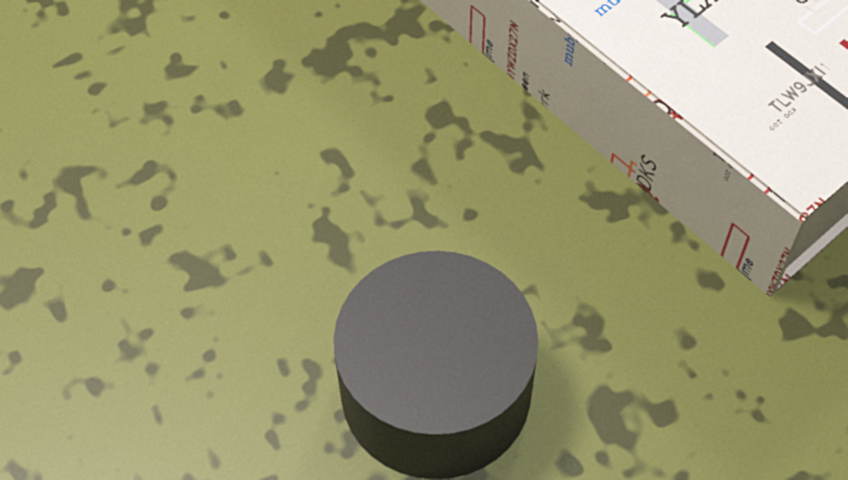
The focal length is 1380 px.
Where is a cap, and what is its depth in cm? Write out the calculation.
Position in the image: (436, 363)
Edge pixels: (336, 365), (535, 365)
Apparent span = 535 - 336 = 199 px
Actual span ≈ 3.7 cm
Depth = focal length × actual span / apparent span = 1380 × 3.7 / 199 = 25.7 cm
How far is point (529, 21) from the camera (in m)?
0.297
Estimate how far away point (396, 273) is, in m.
0.266
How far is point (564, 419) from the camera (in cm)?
27.5
